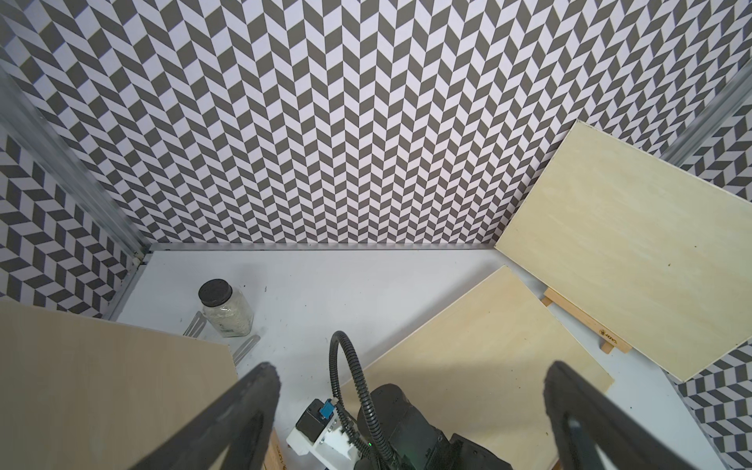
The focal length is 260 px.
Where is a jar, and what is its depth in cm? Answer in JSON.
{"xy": [225, 307], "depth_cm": 44.1}
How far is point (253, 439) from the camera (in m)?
0.08
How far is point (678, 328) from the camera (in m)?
0.49
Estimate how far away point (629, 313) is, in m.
0.53
